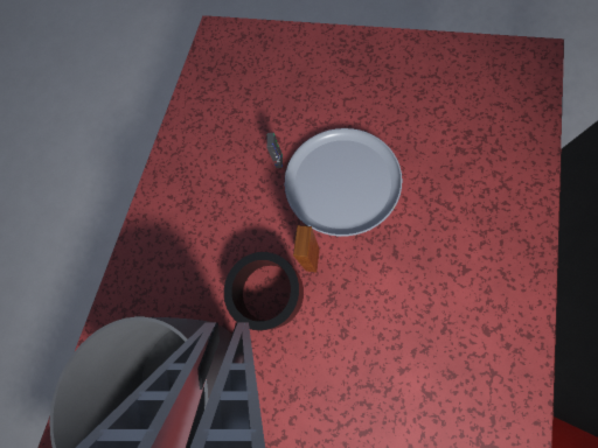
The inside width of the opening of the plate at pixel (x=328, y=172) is 16.4 cm.
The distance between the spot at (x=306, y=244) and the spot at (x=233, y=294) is 13.7 cm.
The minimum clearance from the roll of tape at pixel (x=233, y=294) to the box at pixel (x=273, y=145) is 14.2 cm.
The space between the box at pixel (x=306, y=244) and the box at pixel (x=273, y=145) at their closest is 13.4 cm.
